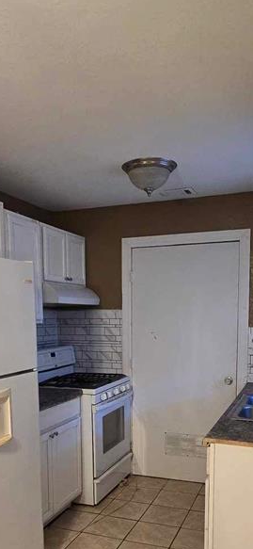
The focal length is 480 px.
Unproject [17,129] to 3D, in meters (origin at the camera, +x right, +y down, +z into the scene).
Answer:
(-0.52, -0.66, 2.46)

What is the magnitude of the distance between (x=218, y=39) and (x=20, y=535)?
216 centimetres

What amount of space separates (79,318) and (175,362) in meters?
0.92

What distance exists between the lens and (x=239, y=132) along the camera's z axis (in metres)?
2.59

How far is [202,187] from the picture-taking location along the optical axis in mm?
3643

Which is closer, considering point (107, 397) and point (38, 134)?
point (38, 134)

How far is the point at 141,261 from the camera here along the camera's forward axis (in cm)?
401

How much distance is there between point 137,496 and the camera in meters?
3.38

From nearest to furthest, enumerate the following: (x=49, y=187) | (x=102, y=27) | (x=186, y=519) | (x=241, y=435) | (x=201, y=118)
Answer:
(x=102, y=27) → (x=241, y=435) → (x=201, y=118) → (x=186, y=519) → (x=49, y=187)

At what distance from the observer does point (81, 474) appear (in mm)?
3169

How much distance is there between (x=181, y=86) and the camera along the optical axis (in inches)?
82.4

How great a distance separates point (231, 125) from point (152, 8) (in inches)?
39.6

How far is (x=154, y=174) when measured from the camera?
2958mm

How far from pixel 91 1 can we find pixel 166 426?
306 cm

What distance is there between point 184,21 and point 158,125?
0.82 m

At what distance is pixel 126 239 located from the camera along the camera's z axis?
407 cm

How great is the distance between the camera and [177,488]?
3558 millimetres

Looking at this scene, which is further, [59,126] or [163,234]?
[163,234]

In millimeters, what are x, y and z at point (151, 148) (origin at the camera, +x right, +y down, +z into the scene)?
(134, -650, 2792)

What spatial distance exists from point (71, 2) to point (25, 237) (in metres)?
1.90

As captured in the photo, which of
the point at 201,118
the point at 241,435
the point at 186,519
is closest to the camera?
the point at 241,435

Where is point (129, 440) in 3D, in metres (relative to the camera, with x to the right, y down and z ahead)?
(0.03, 1.39, 3.85)

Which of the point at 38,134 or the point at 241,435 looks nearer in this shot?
the point at 241,435
